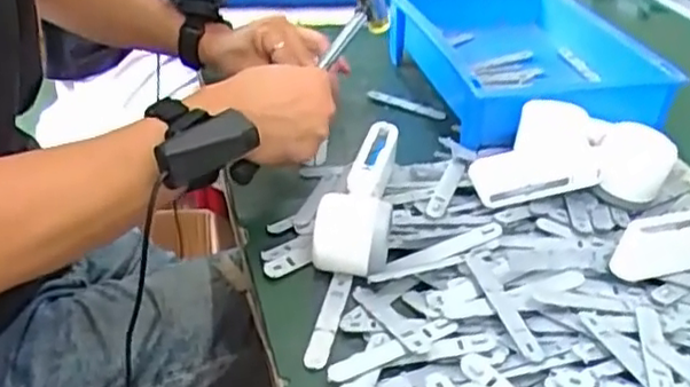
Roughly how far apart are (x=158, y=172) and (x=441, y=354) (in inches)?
9.02

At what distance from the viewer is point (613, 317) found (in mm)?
490

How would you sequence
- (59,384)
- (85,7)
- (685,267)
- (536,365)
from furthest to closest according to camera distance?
(85,7) → (59,384) → (685,267) → (536,365)

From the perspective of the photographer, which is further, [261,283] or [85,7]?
[85,7]

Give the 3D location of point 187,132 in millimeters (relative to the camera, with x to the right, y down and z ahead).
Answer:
(-111, -43, 515)

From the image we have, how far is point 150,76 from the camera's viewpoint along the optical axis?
131.7cm

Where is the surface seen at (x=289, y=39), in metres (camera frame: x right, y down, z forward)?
(-0.059, -0.164, 0.778)

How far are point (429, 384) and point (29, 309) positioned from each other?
0.386 m

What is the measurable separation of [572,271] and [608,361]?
84mm

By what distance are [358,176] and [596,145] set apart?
217 millimetres

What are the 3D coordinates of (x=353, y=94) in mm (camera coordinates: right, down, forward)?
(10, -120, 885)

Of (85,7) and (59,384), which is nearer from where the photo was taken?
(59,384)

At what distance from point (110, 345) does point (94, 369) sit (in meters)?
0.023

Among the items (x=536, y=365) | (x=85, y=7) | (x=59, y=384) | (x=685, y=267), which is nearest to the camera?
(x=536, y=365)

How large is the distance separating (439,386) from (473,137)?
1.045ft

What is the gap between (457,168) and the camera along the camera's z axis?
64.2cm

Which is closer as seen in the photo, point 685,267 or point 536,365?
point 536,365

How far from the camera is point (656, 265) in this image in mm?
538

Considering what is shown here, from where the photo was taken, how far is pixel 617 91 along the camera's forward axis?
27.87 inches

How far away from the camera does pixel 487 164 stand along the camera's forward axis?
623 millimetres

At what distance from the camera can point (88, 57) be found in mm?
1256

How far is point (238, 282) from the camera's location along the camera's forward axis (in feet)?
2.340

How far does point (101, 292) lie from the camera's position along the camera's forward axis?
0.696 m
